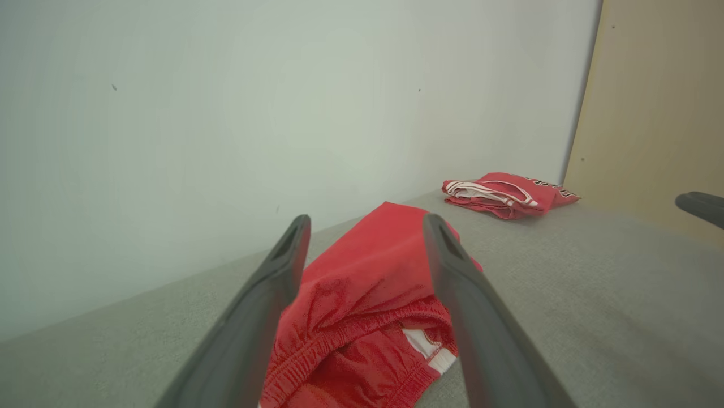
Query: If I'm looking through this camera, how far away is the surface at (x=538, y=156)? Use a full sentence.
Result: From the viewpoint of this photo, the surface at (x=538, y=156) is 1052 mm away.
Query: If I'm looking through this camera, how far away is the surface at (x=492, y=131)? Use a full sentence.
Result: From the viewpoint of this photo, the surface at (x=492, y=131) is 856 mm away.
Query: If I'm looking through this camera, how far away is the surface at (x=110, y=280)? Use a full sentence.
Result: From the viewpoint of this photo, the surface at (x=110, y=280) is 437 mm away.
